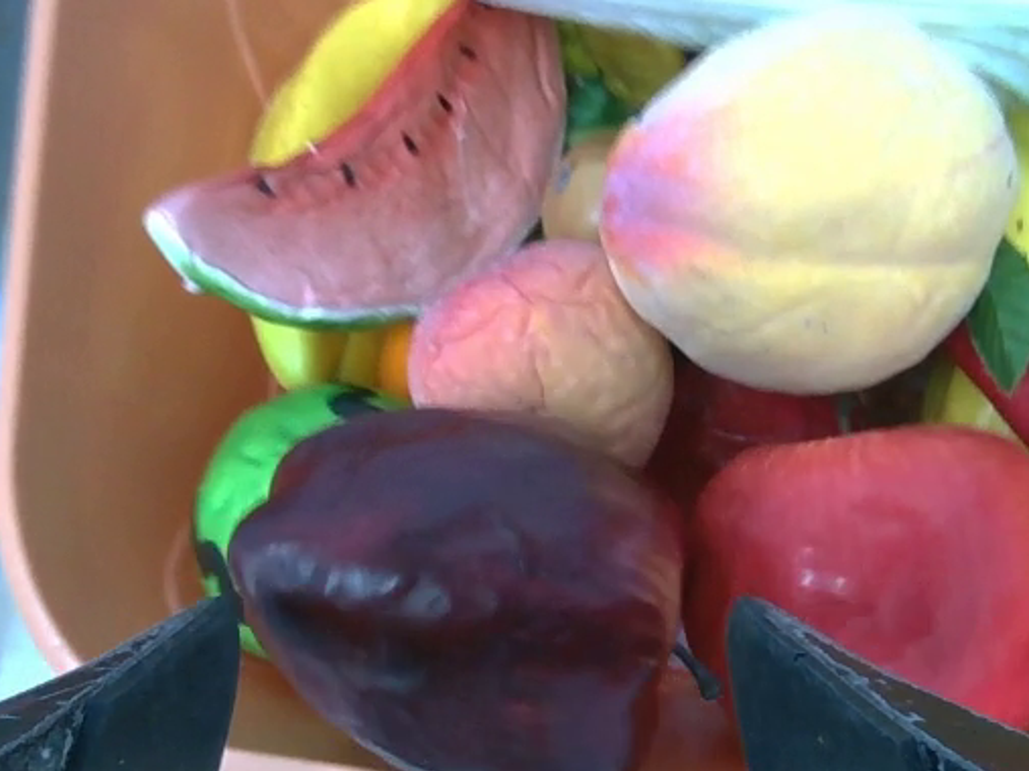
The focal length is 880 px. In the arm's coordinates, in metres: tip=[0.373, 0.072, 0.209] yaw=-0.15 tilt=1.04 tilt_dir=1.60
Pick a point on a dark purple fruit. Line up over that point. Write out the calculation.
Dark purple fruit: pixel (453, 552)
Going straight down, the gripper lands at: (482, 613)
Error right in the image ≈ 0.000 m
Error up in the image ≈ 0.009 m
Image right, in the arm's axes = (cos(yaw), sin(yaw)) = (cos(-0.15), sin(-0.15)) = (0.989, -0.149)
Image up, in the arm's axes = (-sin(yaw), cos(yaw)) = (0.149, 0.989)
Move = error right · image right + error up · image up = 0.000 · (0.989, -0.149) + 0.009 · (0.149, 0.989) = (0.001, 0.009) m
New position = tip + move = (0.373, 0.072) + (0.001, 0.009) = (0.374, 0.081) m
Distance to move = √(0.001² + 0.009²) = 0.009 m
Already lined up (within 0.02 m)? 0.009 < 0.02, so yes
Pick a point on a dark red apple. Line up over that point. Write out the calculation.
Dark red apple: pixel (896, 532)
Going straight down, the gripper lands at: (482, 613)
Error right in the image ≈ 0.071 m
Error up in the image ≈ 0.015 m
Image right, in the arm's axes = (cos(yaw), sin(yaw)) = (cos(-0.15), sin(-0.15)) = (0.989, -0.149)
Image up, in the arm's axes = (-sin(yaw), cos(yaw)) = (0.149, 0.989)
Move = error right · image right + error up · image up = 0.071 · (0.989, -0.149) + 0.015 · (0.149, 0.989) = (0.072, 0.004) m
New position = tip + move = (0.373, 0.072) + (0.072, 0.004) = (0.445, 0.076) m
Distance to move = √(0.072² + 0.004²) = 0.072 m
Already lined up (within 0.02 m)? 0.072 ≥ 0.02, so no
